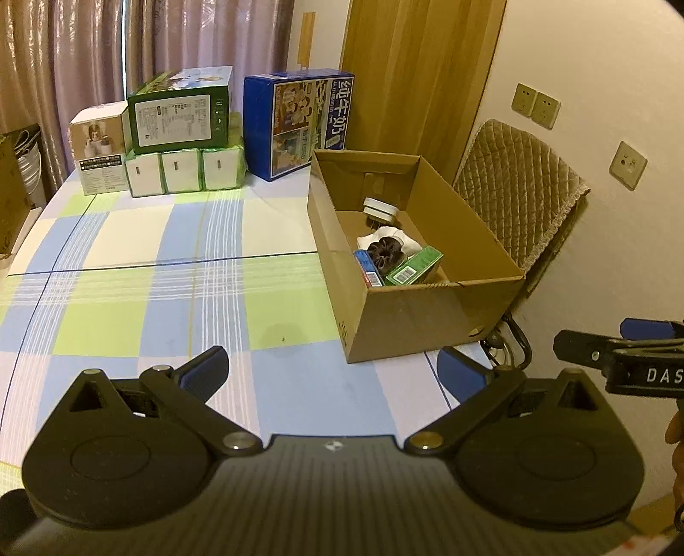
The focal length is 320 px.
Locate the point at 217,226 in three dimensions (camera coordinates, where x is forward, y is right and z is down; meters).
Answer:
(0.547, -0.210, -0.082)

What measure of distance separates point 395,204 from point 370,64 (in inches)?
16.95

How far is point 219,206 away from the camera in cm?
59.0

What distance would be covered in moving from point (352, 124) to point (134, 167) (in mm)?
593

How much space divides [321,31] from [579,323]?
116.2cm

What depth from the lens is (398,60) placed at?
73.5cm

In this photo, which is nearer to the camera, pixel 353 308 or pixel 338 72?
pixel 353 308

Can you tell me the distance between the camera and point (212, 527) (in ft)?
0.117

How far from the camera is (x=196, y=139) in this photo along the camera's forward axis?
54.6 cm

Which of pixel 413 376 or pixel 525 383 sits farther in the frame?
pixel 413 376

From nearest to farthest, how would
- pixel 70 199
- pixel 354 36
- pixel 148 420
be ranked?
1. pixel 148 420
2. pixel 70 199
3. pixel 354 36

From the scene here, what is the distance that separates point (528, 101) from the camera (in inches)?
27.93

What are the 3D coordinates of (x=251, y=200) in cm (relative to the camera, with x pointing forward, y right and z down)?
(61.9, -16.5, -14.2)

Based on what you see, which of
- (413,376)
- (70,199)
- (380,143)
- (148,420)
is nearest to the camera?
(148,420)

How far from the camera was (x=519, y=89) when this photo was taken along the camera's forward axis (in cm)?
72.4

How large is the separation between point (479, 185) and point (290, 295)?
73.9 cm

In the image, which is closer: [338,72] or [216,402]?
[216,402]

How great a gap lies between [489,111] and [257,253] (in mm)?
889

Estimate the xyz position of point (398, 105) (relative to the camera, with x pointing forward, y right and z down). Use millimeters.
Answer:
(838, 191, -489)

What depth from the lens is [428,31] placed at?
685mm

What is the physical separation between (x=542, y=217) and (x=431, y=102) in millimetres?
482

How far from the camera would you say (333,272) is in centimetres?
42.2

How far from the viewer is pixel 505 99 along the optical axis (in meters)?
0.792
